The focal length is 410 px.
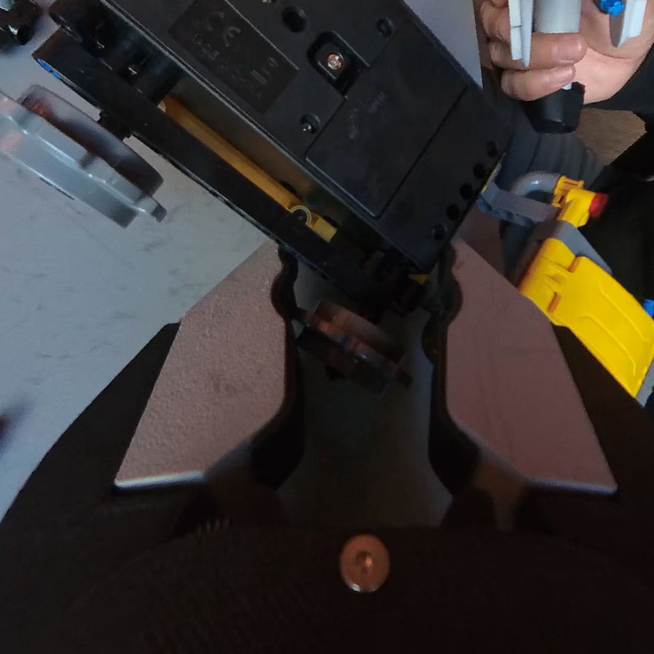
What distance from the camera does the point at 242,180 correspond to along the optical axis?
0.340 ft

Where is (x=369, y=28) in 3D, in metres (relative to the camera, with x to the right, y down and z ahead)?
(0.012, -0.080, 0.099)

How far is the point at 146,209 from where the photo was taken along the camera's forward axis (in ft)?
0.32

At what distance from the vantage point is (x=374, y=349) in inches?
4.27

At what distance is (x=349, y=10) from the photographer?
3.80 inches

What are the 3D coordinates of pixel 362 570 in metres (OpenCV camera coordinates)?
(0.005, 0.030, 0.058)

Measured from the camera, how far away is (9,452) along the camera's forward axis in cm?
11.9

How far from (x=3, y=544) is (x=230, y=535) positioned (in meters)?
0.03

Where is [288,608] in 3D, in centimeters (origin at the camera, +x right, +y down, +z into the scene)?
(-0.4, 3.0, 5.1)

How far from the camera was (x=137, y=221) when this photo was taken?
137mm

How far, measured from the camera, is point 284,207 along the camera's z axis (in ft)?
0.39

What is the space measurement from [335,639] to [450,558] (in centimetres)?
1.5

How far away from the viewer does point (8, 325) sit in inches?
4.83

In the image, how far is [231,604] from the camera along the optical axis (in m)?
0.05
